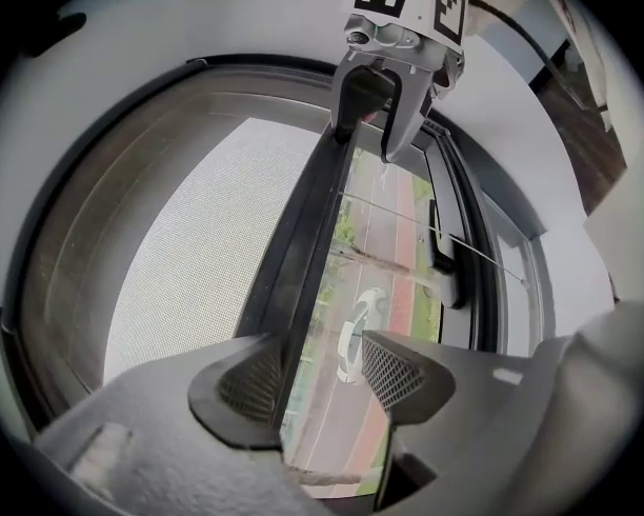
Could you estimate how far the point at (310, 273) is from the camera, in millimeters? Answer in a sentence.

The depth is 118 mm.

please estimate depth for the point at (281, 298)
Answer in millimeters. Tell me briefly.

Looks like 109 mm.

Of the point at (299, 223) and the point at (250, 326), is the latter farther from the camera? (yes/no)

no

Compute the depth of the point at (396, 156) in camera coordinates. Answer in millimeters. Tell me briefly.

125 mm.

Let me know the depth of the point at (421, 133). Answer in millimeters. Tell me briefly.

Somewhere near 314 mm.

